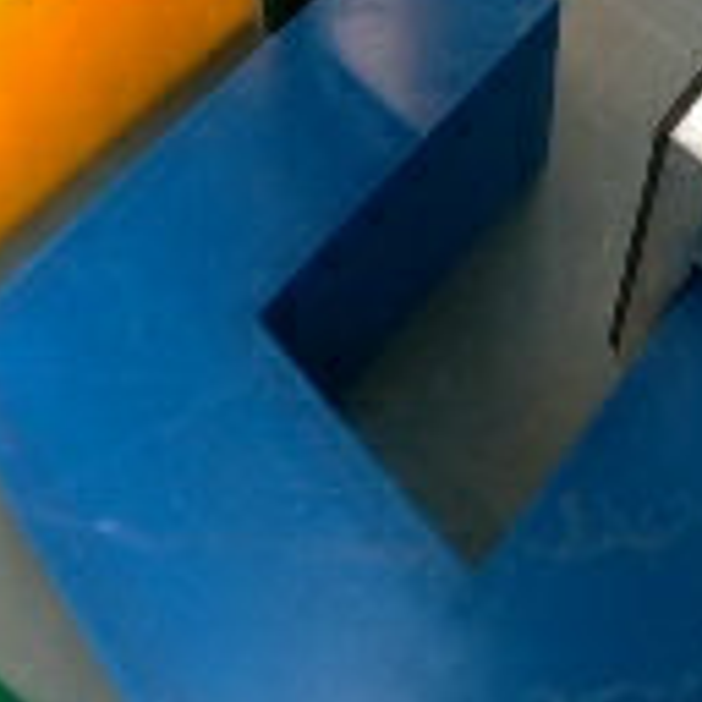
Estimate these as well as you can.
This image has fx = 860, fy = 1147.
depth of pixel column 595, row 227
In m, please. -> Its depth is about 0.153 meters.
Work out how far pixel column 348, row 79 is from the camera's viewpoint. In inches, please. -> I'd estimate 5.3 inches.
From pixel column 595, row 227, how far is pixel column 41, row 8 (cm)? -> Around 10.2 centimeters.
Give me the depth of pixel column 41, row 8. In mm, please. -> Roughly 151 millimeters.
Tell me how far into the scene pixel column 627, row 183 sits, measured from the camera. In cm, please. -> About 15.7 centimeters.
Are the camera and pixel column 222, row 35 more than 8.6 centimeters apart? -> yes
